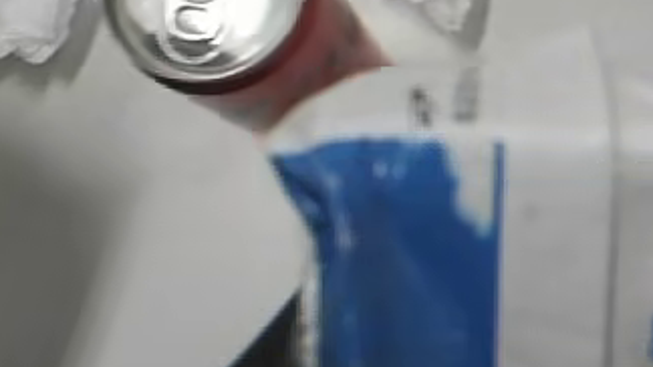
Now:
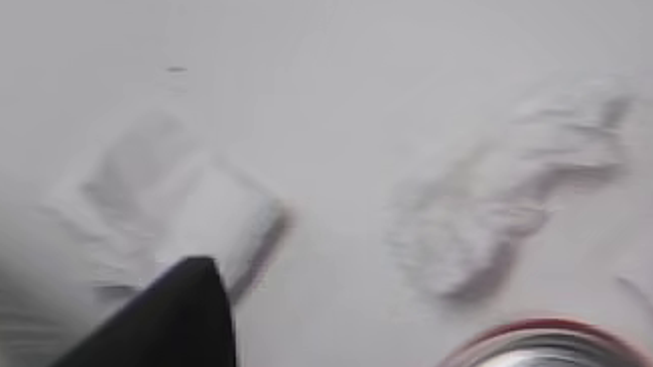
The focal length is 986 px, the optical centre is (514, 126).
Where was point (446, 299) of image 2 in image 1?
hidden
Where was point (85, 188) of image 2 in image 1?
out of view
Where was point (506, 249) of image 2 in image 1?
out of view
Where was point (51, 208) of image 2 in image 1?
out of view
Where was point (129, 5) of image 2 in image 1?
out of view
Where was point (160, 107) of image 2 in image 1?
out of view
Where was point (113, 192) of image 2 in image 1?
out of view
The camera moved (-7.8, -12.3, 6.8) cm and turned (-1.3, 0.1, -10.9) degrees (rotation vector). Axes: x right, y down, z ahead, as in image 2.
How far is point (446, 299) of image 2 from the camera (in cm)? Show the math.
In image 1: hidden, so can't triangulate
Depth ~ 32.9 cm
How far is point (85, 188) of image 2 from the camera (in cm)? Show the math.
In image 1: out of view, so can't triangulate
Depth ~ 31.5 cm
